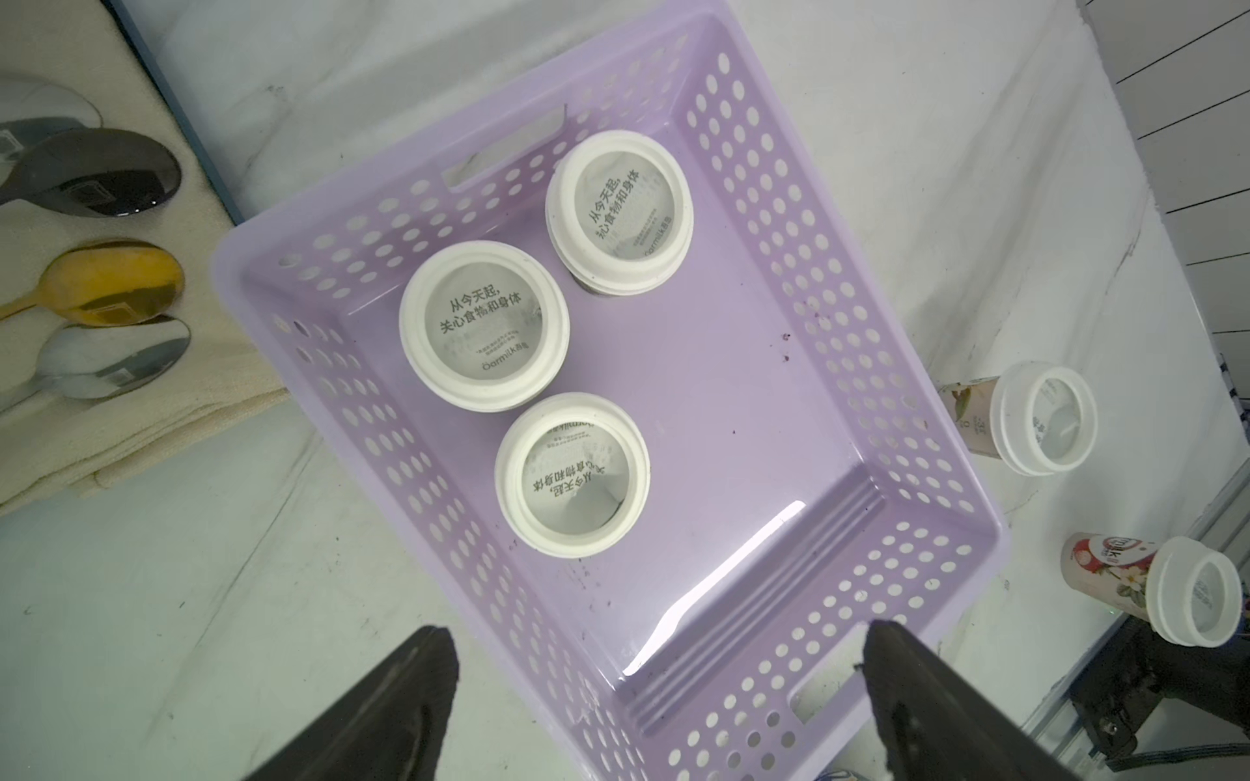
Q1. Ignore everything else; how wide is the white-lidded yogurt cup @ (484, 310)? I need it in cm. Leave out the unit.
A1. 7.1

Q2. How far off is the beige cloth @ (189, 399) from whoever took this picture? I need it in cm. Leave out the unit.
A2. 19.3

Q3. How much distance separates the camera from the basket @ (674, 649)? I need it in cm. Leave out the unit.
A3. 28.7

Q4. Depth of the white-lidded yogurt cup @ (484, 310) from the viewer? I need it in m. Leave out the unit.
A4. 0.189

